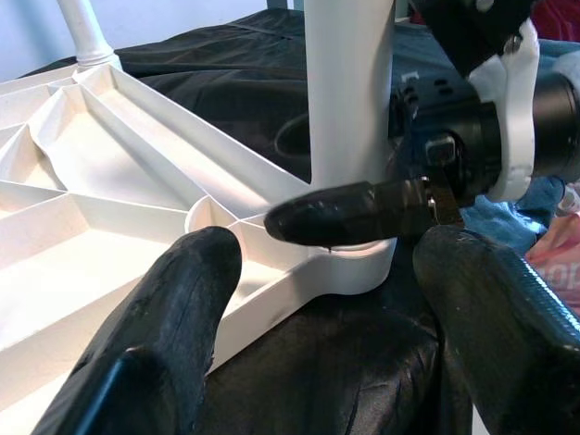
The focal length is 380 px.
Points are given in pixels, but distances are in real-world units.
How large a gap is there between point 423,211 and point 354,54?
0.068 metres

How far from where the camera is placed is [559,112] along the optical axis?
5.85 inches

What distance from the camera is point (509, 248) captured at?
7.2cm

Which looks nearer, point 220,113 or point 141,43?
point 220,113

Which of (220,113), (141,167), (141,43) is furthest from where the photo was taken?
(141,43)

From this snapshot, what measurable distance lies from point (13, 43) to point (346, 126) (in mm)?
549

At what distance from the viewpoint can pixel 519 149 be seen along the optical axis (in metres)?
0.146

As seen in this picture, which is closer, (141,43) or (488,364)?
(488,364)

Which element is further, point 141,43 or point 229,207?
point 141,43

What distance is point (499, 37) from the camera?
128 millimetres

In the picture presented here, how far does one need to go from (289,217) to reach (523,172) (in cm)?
9.4

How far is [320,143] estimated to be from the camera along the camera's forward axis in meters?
0.179

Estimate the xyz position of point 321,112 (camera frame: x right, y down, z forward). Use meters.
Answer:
(0.014, -0.046, 0.169)

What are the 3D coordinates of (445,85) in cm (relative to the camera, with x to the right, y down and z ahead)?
(6.7, -5.6, 16.3)

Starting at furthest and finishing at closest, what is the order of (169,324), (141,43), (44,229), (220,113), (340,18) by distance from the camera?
(141,43)
(220,113)
(44,229)
(340,18)
(169,324)

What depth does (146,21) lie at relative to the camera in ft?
2.063

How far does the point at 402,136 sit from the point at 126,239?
16.9 cm

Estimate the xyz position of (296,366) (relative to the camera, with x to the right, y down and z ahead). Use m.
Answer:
(0.003, 0.067, 0.172)

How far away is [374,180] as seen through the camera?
18.3 centimetres

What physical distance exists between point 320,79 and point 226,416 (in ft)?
0.477

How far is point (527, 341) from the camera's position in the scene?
0.195 feet

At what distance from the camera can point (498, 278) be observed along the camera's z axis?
0.067 meters

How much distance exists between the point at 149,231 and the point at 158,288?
17.2cm
